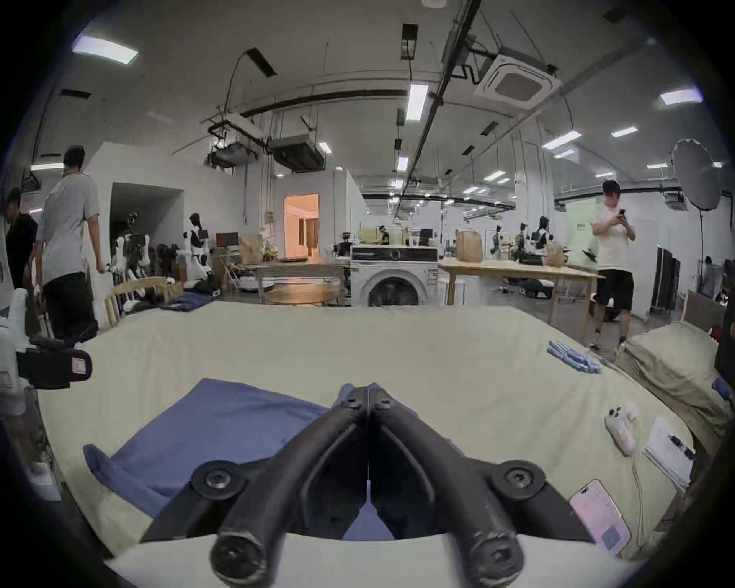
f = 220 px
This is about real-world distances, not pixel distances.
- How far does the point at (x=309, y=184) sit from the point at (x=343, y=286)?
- 528.8 cm
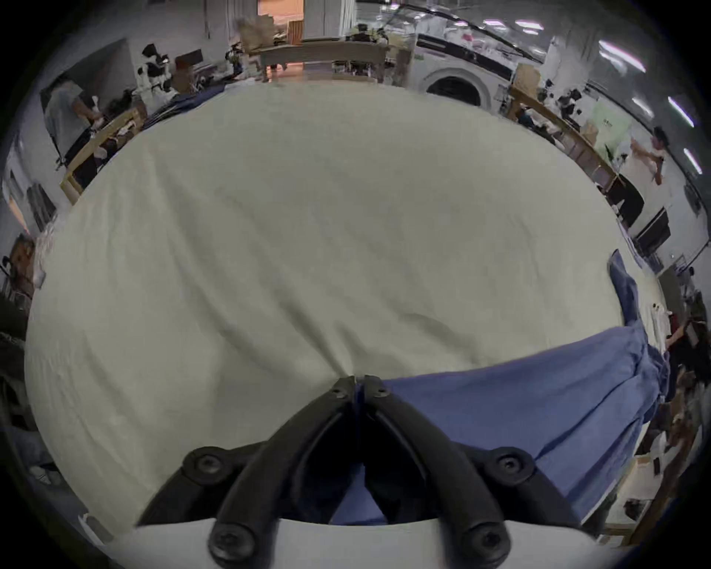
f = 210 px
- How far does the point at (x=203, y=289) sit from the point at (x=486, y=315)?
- 20.5 cm
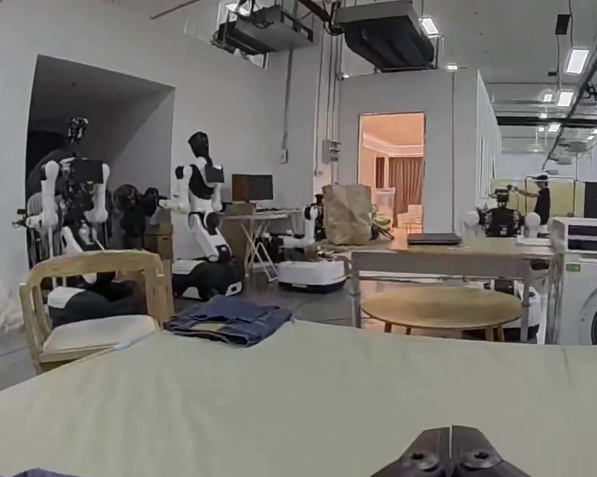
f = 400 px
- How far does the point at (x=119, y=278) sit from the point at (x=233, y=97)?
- 364.8 cm
